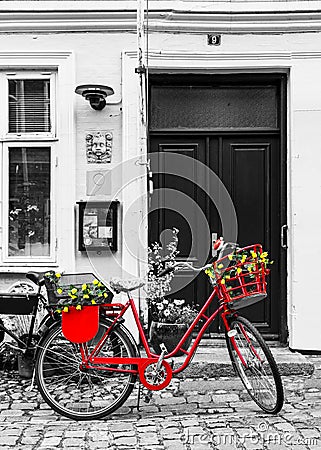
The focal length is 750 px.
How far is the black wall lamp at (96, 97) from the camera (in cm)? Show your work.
Opposite edges: (74, 92), (114, 92)
Physical size ≈ 39.1 cm
Size in the image = 114 − 74 = 40 px
Depth = focal length × physical size ÷ size in the image = 750 × 39.1 ÷ 40 = 733.1 cm
